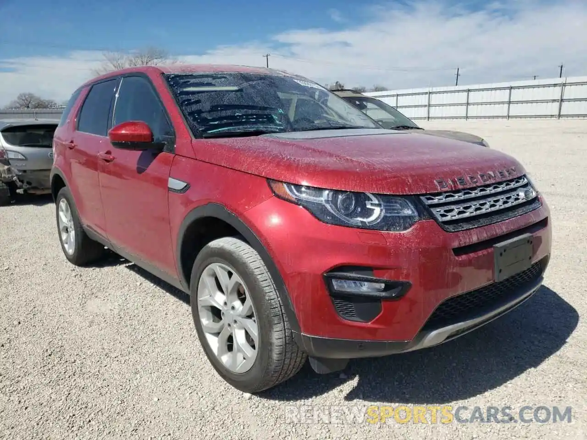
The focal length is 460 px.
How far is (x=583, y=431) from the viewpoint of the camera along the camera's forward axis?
6.98 ft

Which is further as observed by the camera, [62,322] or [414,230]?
[62,322]

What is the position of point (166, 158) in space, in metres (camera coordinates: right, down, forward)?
(-0.80, -0.38, 2.85)

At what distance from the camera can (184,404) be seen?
2428 millimetres

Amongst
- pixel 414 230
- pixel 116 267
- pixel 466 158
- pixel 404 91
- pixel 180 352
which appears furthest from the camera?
pixel 404 91

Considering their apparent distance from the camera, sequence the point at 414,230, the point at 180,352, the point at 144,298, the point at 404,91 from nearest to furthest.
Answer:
the point at 414,230
the point at 180,352
the point at 144,298
the point at 404,91

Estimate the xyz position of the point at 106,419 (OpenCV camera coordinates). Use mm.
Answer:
(-954, 1019, 2326)

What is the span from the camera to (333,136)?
280 cm

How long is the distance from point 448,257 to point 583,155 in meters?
11.5

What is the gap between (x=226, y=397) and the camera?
2482mm

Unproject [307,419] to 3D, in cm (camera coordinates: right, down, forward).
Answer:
(7, 101, 230)

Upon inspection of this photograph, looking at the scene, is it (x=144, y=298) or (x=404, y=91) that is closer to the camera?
(x=144, y=298)

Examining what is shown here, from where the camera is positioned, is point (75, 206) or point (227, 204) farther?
point (75, 206)

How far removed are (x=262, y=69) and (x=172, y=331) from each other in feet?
7.13

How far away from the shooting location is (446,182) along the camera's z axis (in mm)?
2146

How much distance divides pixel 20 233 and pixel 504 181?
241 inches

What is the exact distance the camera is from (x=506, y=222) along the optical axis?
2273 millimetres

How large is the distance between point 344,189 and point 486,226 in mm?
724

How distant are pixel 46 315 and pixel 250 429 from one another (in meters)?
2.18

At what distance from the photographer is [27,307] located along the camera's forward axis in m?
3.71

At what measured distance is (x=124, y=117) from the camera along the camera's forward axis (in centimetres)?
352

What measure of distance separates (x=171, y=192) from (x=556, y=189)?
6713 millimetres

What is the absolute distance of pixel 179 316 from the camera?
3.44 meters
